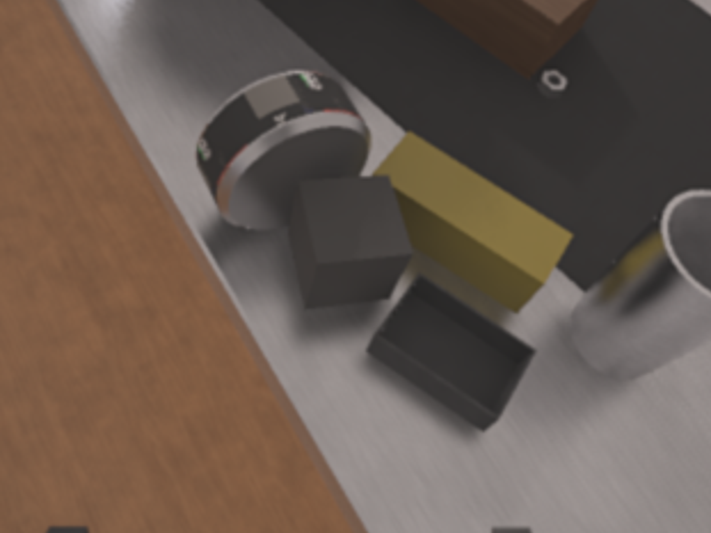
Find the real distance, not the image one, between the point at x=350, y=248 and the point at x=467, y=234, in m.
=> 0.069 meters
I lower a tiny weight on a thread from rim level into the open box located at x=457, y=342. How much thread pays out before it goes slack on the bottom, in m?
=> 0.018 meters
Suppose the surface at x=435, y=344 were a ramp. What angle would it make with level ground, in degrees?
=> 0 degrees
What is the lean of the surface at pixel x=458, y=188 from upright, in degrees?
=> 90 degrees
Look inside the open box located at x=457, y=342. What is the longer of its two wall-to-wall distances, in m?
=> 0.069 meters
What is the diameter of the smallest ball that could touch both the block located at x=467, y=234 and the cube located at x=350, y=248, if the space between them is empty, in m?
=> 0.005 meters
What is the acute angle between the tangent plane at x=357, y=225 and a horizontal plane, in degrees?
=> 0 degrees
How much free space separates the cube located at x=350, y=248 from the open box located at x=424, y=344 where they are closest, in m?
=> 0.006 meters
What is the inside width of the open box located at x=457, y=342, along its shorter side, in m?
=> 0.042 meters
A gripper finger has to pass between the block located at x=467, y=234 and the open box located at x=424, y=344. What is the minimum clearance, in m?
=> 0.026 meters
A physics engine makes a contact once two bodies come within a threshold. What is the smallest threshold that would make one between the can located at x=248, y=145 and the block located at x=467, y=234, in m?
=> 0.005 meters
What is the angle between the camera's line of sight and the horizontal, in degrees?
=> 58 degrees
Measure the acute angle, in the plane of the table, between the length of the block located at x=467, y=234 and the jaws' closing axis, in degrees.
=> 32 degrees
